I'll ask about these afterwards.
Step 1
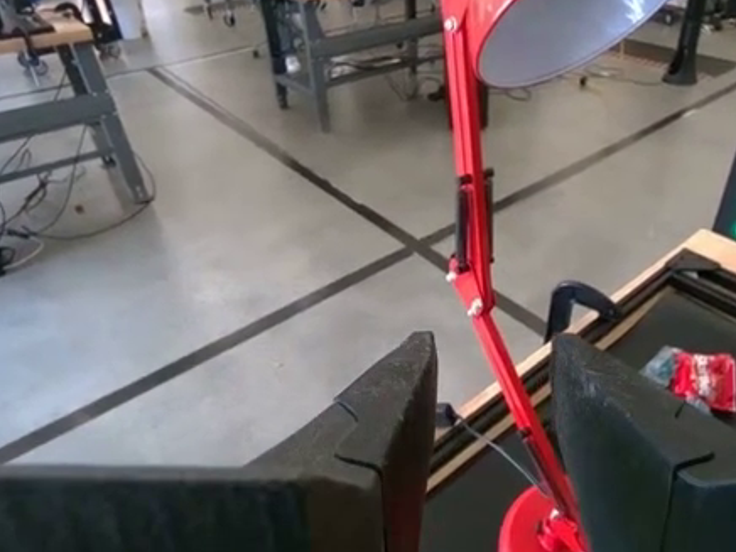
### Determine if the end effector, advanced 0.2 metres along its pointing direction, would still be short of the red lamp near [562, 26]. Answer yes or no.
Yes.

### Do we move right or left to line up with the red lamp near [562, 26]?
Right, as far as I can tell.

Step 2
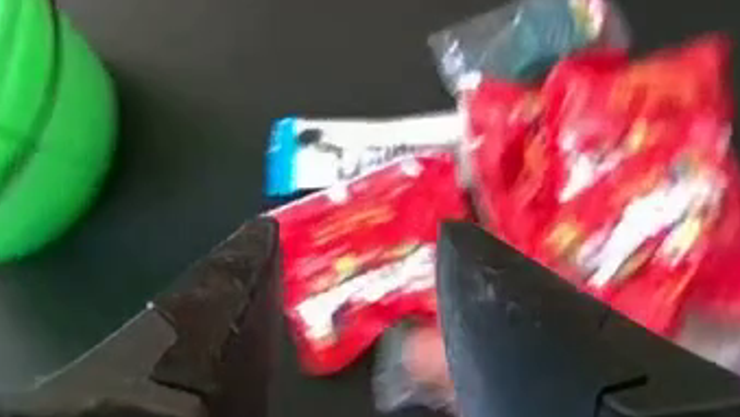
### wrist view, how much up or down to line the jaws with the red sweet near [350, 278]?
Nudge it 0.093 metres down.

